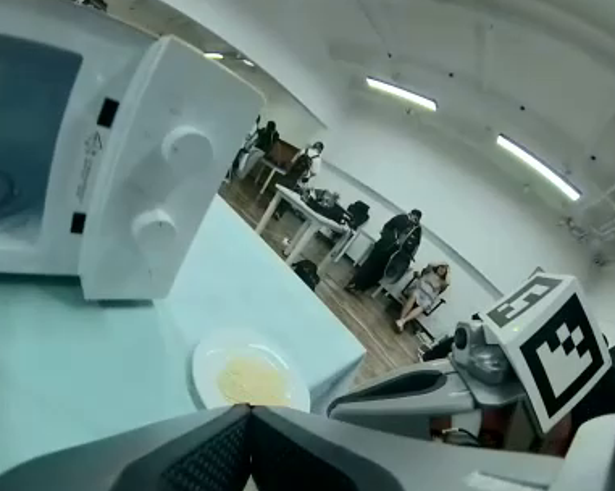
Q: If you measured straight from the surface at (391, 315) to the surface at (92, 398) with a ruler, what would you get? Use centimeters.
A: 411.1
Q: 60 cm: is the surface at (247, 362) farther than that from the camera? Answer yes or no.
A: no
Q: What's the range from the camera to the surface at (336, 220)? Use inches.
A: 95.9
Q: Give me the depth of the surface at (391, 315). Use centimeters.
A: 380.7
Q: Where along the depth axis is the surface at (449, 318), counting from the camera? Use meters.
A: 3.995
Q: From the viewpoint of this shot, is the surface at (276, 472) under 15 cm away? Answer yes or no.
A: yes
